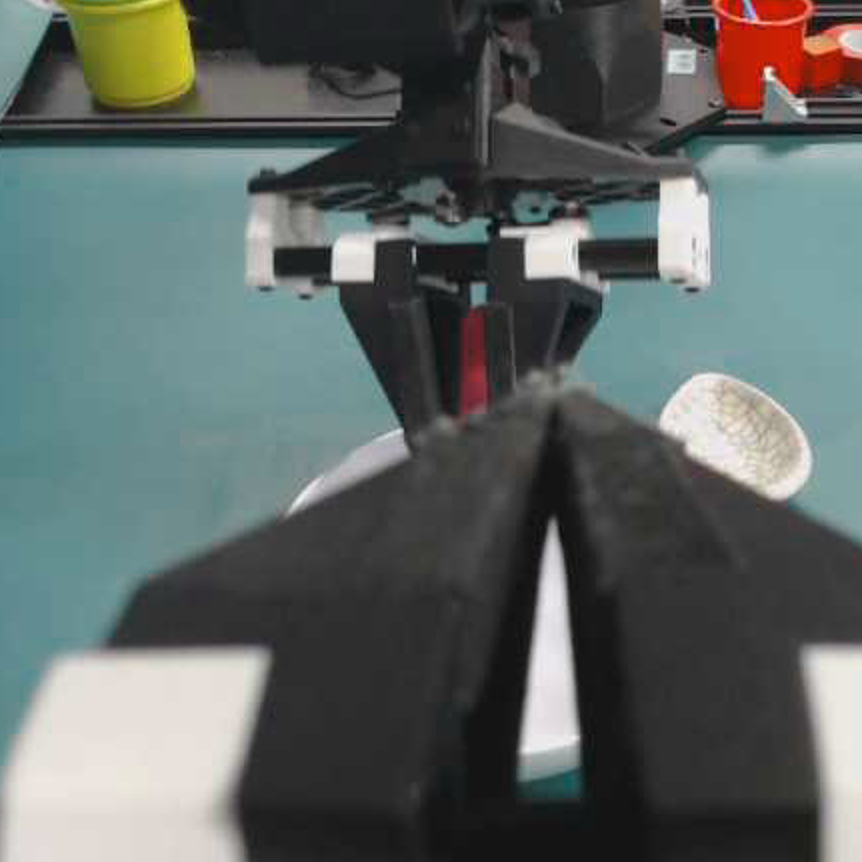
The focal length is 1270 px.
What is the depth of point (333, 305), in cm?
65.0
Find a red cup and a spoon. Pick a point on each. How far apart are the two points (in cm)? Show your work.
Red cup: pixel (763, 39), depth ~ 79.9 cm
Spoon: pixel (475, 359), depth ~ 37.5 cm
Difference in the image plane ~ 26.0 cm
Depth difference = 79.9 - 37.5 = 42.4 cm
Distance = sqrt(difference in the image plane**2 + depth difference**2) = sqrt(26.0**2 + 42.4**2) = 49.7 cm
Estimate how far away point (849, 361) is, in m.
0.610
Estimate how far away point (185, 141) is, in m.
0.794
